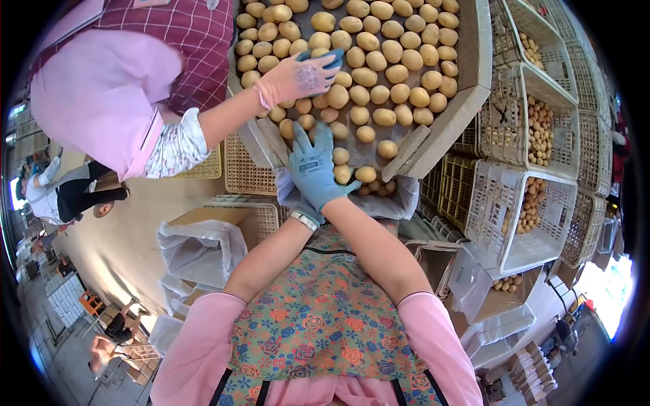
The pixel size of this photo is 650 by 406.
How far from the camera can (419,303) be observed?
26.3 cm

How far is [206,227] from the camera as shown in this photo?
84.7 cm

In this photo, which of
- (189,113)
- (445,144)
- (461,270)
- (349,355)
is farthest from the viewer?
(461,270)

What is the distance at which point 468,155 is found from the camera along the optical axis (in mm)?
716

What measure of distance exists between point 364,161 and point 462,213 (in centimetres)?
61.7

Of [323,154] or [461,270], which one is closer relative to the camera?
[323,154]

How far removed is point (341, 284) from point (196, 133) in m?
0.351

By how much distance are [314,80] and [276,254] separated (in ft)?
1.110

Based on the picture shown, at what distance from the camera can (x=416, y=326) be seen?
0.236 m

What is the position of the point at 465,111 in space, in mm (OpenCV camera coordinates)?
(300, -194, 312)

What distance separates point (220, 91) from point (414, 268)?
0.500m

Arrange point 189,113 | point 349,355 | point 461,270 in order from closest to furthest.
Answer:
1. point 349,355
2. point 189,113
3. point 461,270

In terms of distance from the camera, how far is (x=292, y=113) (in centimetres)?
48.2

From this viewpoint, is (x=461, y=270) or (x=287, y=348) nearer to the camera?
(x=287, y=348)

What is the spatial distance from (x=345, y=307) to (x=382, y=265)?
11.3 cm

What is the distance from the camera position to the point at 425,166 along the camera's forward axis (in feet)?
1.261

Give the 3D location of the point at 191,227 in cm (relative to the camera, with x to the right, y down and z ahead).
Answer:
(-58.4, 9.1, 84.7)

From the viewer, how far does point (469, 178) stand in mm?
717

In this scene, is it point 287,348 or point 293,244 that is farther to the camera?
point 293,244

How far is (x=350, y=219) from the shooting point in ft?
1.330

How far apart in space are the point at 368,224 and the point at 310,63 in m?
0.309

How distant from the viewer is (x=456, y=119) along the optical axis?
1.064 feet

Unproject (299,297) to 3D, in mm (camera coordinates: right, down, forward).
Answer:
(-28, 145, 315)
